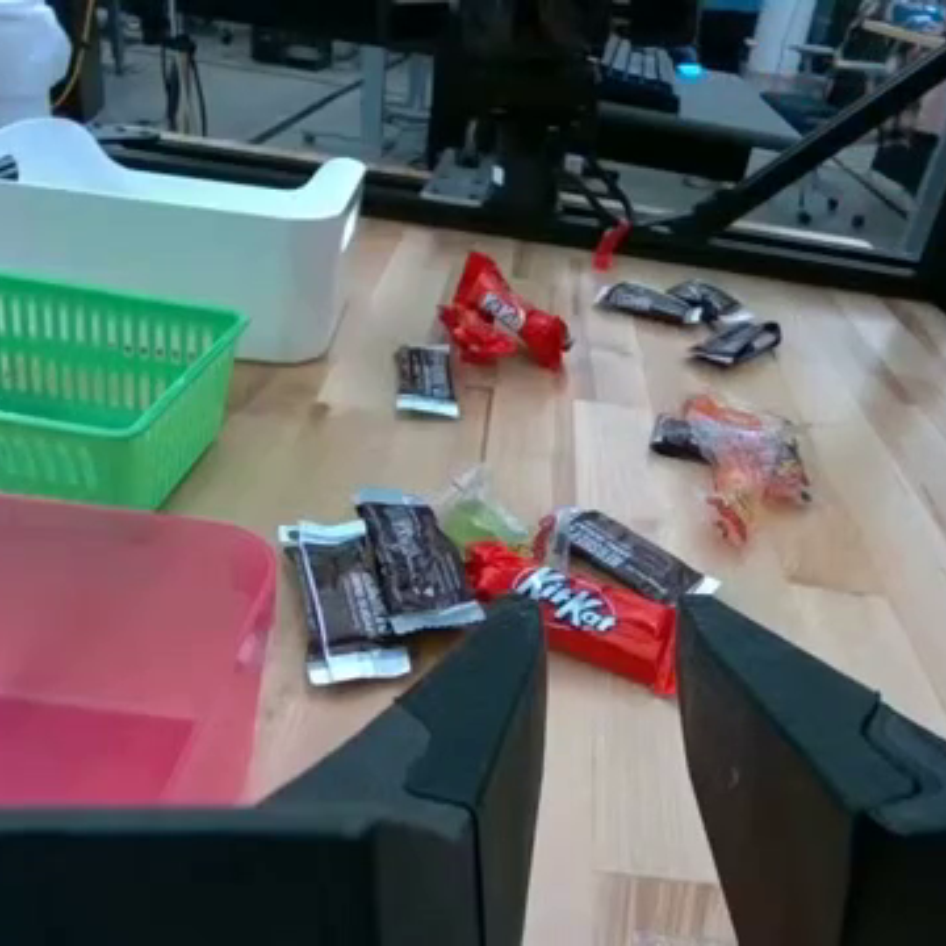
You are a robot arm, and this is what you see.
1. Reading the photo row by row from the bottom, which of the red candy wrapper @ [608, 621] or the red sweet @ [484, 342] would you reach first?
The red candy wrapper
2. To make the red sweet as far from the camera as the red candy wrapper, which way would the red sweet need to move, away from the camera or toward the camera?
Toward the camera
